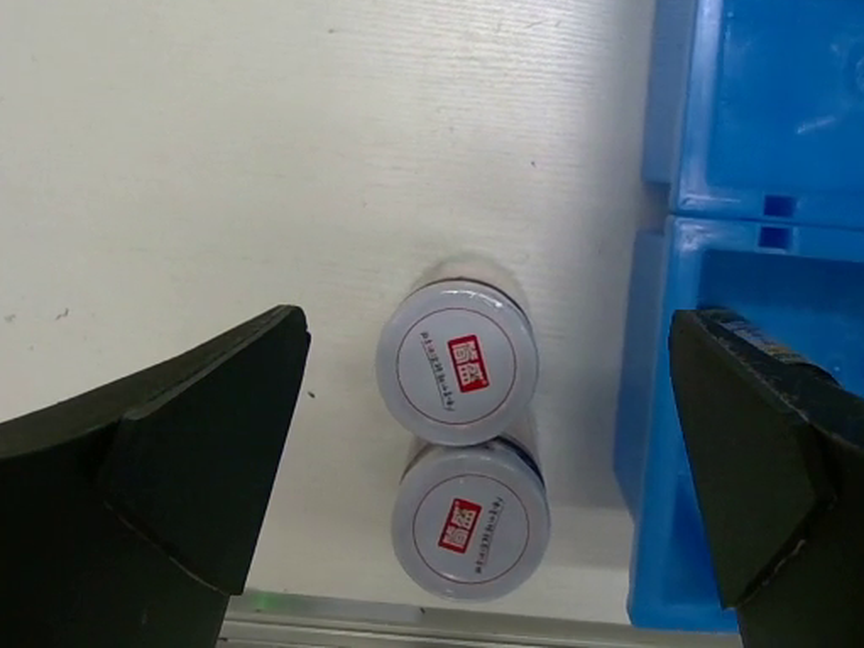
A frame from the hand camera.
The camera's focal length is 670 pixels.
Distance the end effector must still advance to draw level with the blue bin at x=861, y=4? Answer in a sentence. To be level with the blue bin at x=861, y=4, the gripper must still advance 22.1 cm.
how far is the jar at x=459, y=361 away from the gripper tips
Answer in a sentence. The distance separating the jar at x=459, y=361 from the fingertips is 9.9 cm.
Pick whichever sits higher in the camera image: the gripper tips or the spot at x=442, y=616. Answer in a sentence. The gripper tips are higher in the camera image.
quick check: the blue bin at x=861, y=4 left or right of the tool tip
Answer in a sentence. Relative to the end effector, the blue bin at x=861, y=4 falls on the right.
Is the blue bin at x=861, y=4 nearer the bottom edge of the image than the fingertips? No.
